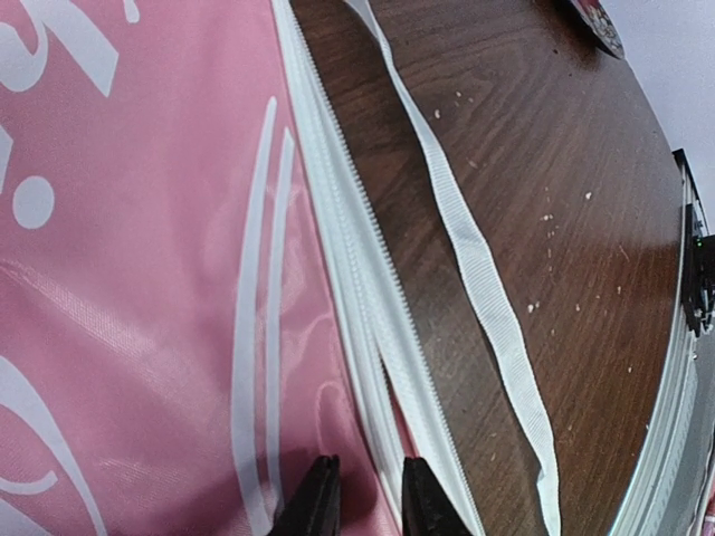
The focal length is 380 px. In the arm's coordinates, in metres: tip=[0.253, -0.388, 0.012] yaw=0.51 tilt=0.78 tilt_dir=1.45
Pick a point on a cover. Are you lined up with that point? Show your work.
Cover: pixel (133, 279)
Spot straight below the gripper: (357, 466)
Offset right in the picture ≈ -0.062 m
Offset up in the picture ≈ 0.049 m
Picture right, in the arm's axes = (cos(yaw), sin(yaw)) = (cos(0.51), sin(0.51)) = (0.873, 0.488)
Picture up, in the arm's axes = (-sin(yaw), cos(yaw)) = (-0.488, 0.873)
Move = offset right × picture right + offset up × picture up = -0.062 × (0.873, 0.488) + 0.049 × (-0.488, 0.873) = (-0.078, 0.013) m
New position = tip + move = (0.253, -0.388) + (-0.078, 0.013) = (0.175, -0.375) m
Distance to move = √((-0.078)² + 0.013²) = 0.079 m
Lined up (within 0.02 m)? 0.079 ≥ 0.02, so no
